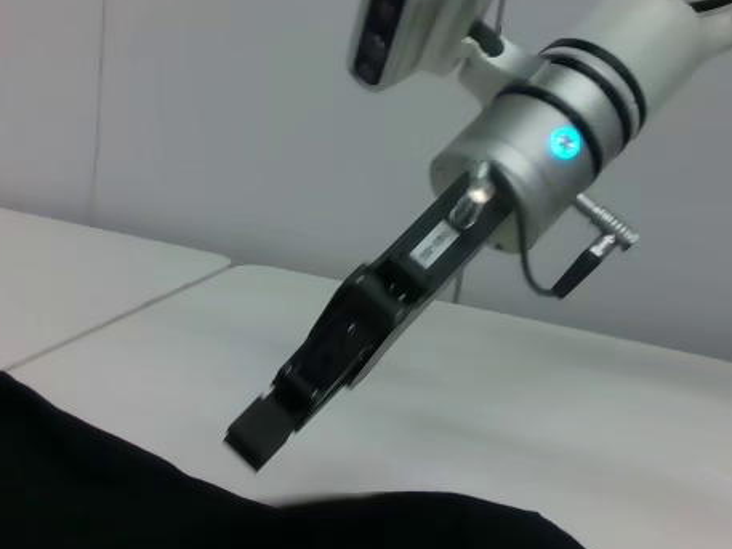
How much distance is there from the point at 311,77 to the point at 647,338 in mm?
358

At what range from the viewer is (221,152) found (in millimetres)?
880

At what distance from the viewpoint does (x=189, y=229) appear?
0.904 meters

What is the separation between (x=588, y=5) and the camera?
2.531ft

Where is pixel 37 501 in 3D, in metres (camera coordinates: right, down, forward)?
(-0.142, 0.098, 0.422)

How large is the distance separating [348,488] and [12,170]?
23.45 inches

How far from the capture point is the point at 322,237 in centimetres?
87.2

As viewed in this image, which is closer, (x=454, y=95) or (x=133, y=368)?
(x=133, y=368)

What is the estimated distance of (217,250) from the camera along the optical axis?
0.902 metres

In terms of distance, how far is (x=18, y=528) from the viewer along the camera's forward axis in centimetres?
40.3

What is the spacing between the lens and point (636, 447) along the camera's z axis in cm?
59.1

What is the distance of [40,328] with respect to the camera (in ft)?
2.117

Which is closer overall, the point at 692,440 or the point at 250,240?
the point at 692,440

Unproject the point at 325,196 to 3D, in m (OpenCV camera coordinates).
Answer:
(-0.036, -0.070, 0.864)

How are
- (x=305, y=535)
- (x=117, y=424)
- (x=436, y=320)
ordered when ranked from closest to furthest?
(x=305, y=535) → (x=117, y=424) → (x=436, y=320)

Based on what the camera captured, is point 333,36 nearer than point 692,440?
No

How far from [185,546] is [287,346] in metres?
0.284

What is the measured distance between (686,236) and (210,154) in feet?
1.358

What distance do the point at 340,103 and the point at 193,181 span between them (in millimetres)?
160

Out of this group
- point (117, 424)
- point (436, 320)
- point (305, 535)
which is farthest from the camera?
point (436, 320)

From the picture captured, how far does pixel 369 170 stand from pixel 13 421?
0.436 metres

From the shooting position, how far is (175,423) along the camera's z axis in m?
0.538

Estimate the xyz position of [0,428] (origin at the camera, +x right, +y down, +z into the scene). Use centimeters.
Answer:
(-18.1, 7.6, 48.1)
